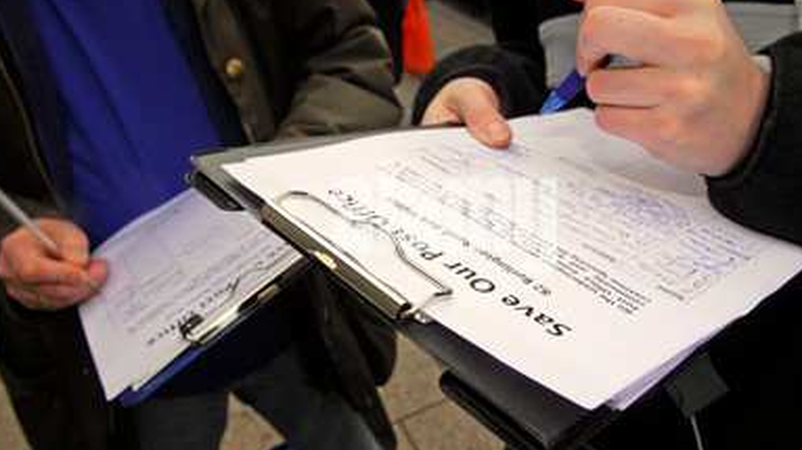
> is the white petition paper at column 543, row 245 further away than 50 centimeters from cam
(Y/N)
N
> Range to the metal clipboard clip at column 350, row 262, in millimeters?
Roughly 297 millimeters
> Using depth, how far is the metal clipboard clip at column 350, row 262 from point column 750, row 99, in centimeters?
Roughly 21.5 centimeters
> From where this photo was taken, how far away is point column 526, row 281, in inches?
Roughly 12.0 inches
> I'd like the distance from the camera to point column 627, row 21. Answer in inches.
Roughly 12.4 inches
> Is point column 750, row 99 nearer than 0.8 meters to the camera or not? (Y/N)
Y
